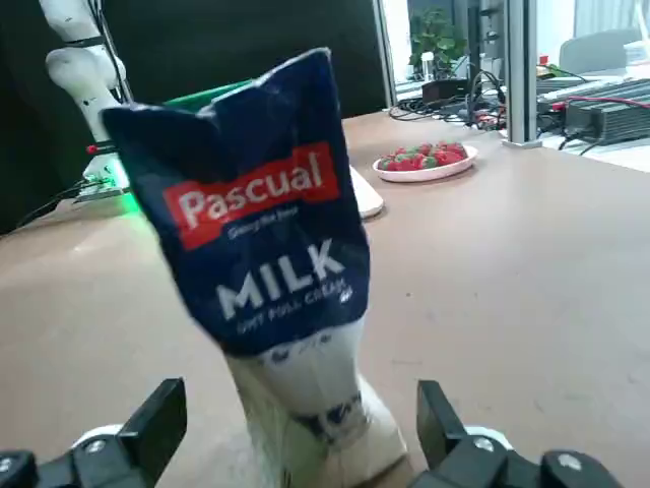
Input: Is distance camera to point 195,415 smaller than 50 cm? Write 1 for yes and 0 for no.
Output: 1
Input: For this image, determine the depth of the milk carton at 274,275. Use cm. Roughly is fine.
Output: 13
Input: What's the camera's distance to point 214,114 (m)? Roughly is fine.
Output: 0.11
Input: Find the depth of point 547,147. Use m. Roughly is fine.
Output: 0.69
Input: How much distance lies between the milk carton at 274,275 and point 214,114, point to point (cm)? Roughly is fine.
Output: 5
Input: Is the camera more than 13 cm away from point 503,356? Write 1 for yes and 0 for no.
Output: 1
